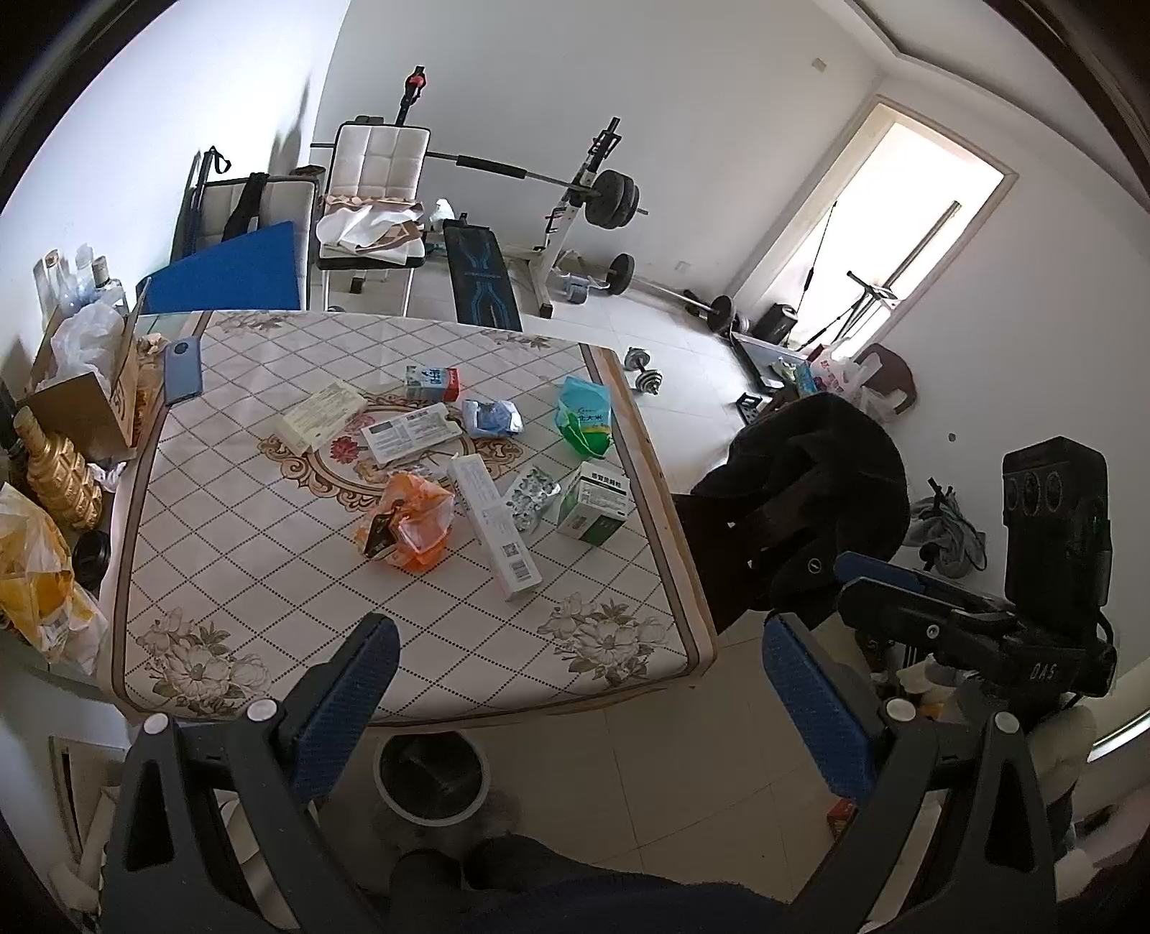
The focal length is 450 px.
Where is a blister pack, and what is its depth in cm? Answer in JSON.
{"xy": [532, 497], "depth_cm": 60.1}
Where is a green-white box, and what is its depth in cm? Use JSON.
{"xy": [596, 501], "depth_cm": 53.6}
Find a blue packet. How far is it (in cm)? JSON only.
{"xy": [491, 418], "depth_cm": 63.6}
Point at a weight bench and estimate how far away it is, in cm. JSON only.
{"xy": [481, 278], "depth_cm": 186.2}
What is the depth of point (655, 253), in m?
2.67
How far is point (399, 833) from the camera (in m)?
0.80
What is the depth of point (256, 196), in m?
0.72
